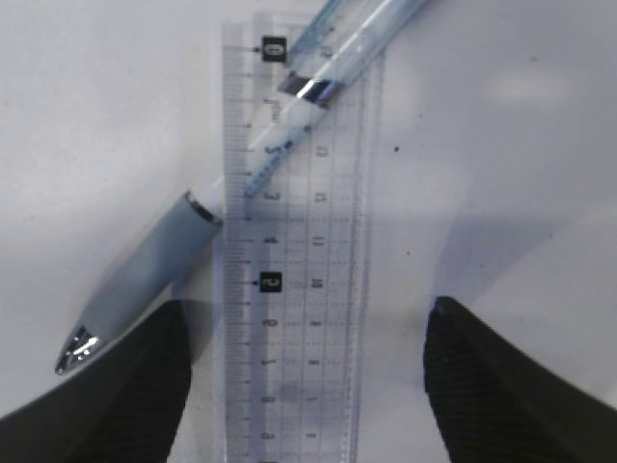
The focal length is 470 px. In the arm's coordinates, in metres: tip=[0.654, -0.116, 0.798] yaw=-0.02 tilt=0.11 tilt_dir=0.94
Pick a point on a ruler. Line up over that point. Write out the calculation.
Ruler: at (296, 238)
Spot straight below the gripper: (306, 312)
Error right in the picture ≈ -0.002 m
Error up in the picture ≈ 0.023 m
Picture right, in the arm's axes = (cos(yaw), sin(yaw)) = (cos(-0.02), sin(-0.02)) = (1.000, -0.020)
Picture up, in the arm's axes = (-sin(yaw), cos(yaw)) = (0.020, 1.000)
Move = error right * picture right + error up * picture up = -0.002 * (1.000, -0.020) + 0.023 * (0.020, 1.000) = (-0.002, 0.023) m
Goal = tip + move = (0.654, -0.116) + (-0.002, 0.023) = (0.652, -0.093) m
Length of the move = sqrt((-0.002)^2 + 0.023^2) = 0.023 m
Lined up to begin with (within 0.02 m)? 0.023 >= 0.02, so no
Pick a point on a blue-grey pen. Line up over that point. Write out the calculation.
Blue-grey pen: at (364, 24)
Spot straight below the gripper: (306, 312)
Error right in the picture ≈ 0.013 m
Error up in the picture ≈ 0.068 m
Picture right, in the arm's axes = (cos(yaw), sin(yaw)) = (cos(-0.02), sin(-0.02)) = (1.000, -0.020)
Picture up, in the arm's axes = (-sin(yaw), cos(yaw)) = (0.020, 1.000)
Move = error right * picture right + error up * picture up = 0.013 * (1.000, -0.020) + 0.068 * (0.020, 1.000) = (0.014, 0.068) m
Goal = tip + move = (0.654, -0.116) + (0.014, 0.068) = (0.668, -0.048) m
Length of the move = sqrt(0.014^2 + 0.068^2) = 0.069 m
Lined up to begin with (within 0.02 m)? 0.069 >= 0.02, so no
